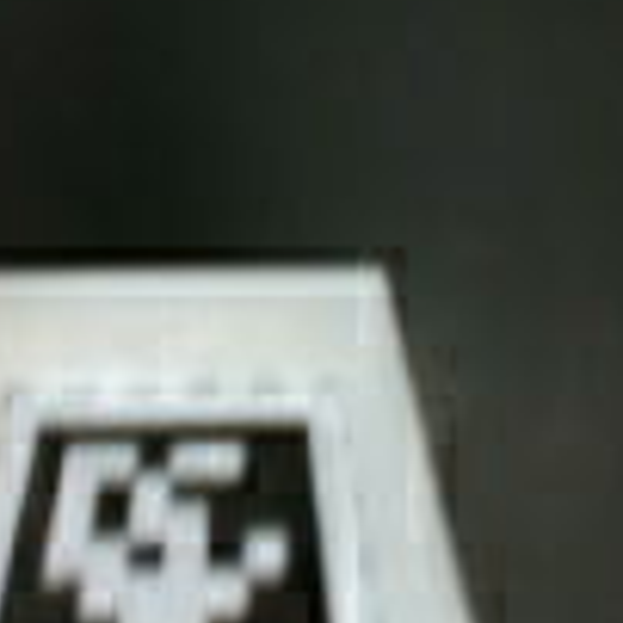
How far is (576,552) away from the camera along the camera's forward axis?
0.508 ft

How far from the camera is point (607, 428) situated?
150mm

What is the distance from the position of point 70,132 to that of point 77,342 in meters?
0.057

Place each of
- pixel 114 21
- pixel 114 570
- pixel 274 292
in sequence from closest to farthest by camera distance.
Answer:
1. pixel 114 570
2. pixel 274 292
3. pixel 114 21

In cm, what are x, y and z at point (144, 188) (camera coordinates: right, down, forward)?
(-2.3, -1.0, 13.5)

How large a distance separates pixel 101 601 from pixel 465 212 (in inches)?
3.52

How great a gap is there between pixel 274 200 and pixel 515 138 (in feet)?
0.110

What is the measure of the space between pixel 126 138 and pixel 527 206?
0.057m

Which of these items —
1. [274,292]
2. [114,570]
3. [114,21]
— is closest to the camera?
[114,570]

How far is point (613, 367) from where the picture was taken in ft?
0.485

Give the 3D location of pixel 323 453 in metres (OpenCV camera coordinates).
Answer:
(0.001, 0.006, 0.071)

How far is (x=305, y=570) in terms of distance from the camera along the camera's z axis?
0.063 m

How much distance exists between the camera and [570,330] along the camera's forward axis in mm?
146

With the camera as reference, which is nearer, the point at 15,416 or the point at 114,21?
the point at 15,416

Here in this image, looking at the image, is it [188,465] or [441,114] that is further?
[441,114]

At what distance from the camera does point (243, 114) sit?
5.27 inches

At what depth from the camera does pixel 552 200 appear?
14.1 cm

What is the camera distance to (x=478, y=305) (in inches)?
5.65

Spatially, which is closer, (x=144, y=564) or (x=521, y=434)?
(x=144, y=564)

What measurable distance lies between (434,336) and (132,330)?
72 millimetres

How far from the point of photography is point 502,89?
136 millimetres

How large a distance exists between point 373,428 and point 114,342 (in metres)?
0.022

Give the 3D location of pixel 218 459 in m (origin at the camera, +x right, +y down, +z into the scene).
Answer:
(-0.007, 0.006, 0.070)
